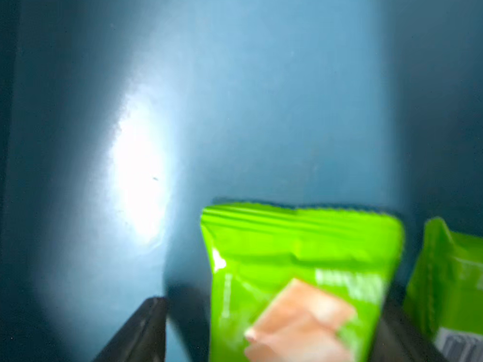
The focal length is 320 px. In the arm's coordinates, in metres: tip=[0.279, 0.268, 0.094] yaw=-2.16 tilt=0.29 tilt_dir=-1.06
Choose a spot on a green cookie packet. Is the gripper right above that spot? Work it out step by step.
Green cookie packet: at (294, 314)
Going straight down, the gripper lands at: (261, 319)
Gap right in the picture ≈ 0.007 m
Gap up in the picture ≈ 0.009 m
Picture right, in the arm's axes = (cos(yaw), sin(yaw)) = (cos(-2.16), sin(-2.16)) = (-0.556, -0.831)
Picture up, in the arm's axes = (-sin(yaw), cos(yaw)) = (0.831, -0.556)
Move = gap right × picture right + gap up × picture up = 0.007 × (-0.556, -0.831) + 0.009 × (0.831, -0.556) = (0.004, -0.011) m
New position = tip + move = (0.279, 0.268) + (0.004, -0.011) = (0.283, 0.257) m
Length of the move = √(0.004² + (-0.011)²) = 0.012 m
Lined up (within 0.02 m)? 0.012 < 0.02, so yes
